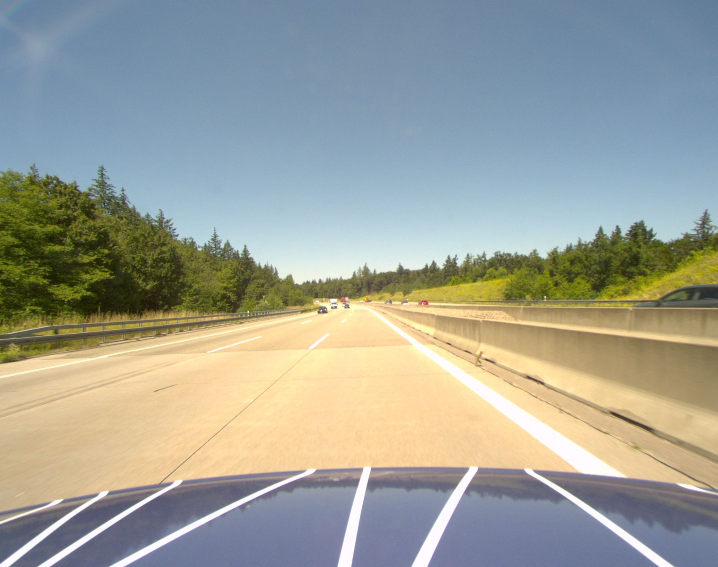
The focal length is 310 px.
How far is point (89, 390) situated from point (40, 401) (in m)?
0.83

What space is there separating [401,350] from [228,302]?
184ft

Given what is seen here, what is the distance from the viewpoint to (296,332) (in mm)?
20936

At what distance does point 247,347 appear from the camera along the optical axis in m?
13.8

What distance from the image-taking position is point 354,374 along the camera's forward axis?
745 centimetres

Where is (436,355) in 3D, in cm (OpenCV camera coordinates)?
(256, 237, 997)

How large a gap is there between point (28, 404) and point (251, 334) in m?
14.8

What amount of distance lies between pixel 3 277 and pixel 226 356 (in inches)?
822

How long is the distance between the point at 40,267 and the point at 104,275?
13.1ft

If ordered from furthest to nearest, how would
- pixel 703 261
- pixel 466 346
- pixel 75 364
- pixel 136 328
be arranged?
pixel 703 261
pixel 136 328
pixel 75 364
pixel 466 346

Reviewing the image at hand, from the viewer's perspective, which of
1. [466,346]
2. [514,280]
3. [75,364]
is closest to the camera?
[466,346]

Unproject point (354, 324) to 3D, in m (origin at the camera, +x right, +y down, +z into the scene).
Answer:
(-0.28, 3.47, 26.01)

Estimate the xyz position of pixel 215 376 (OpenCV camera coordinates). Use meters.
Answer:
(-3.62, 2.39, 7.92)

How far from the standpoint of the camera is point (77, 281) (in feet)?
69.6

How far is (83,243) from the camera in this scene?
2196cm

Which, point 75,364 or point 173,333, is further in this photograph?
point 173,333

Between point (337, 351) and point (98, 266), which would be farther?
point (98, 266)

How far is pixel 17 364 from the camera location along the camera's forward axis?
11624 mm

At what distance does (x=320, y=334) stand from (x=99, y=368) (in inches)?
407

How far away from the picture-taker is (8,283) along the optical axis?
2122 cm

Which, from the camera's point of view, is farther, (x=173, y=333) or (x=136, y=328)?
(x=173, y=333)

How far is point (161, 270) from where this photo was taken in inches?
1316

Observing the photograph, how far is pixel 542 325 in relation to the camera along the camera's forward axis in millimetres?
12546
